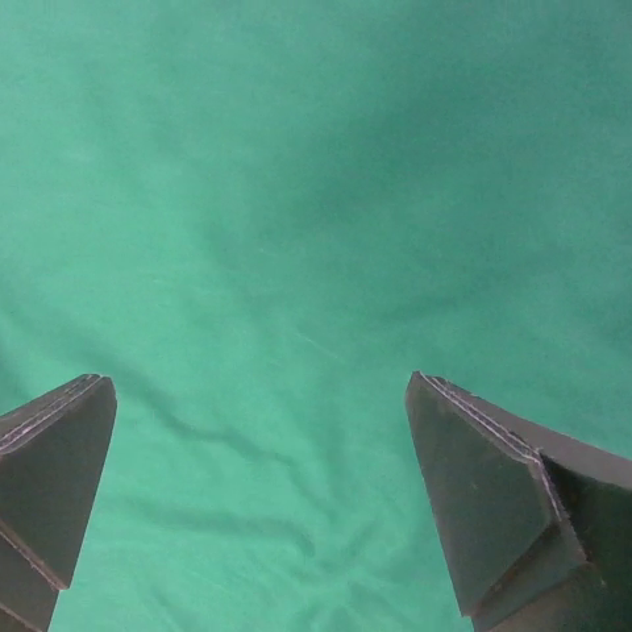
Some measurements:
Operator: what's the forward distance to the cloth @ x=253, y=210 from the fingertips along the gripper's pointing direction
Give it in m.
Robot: 0.126
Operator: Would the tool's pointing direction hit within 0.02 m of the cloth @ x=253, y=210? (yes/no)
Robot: no
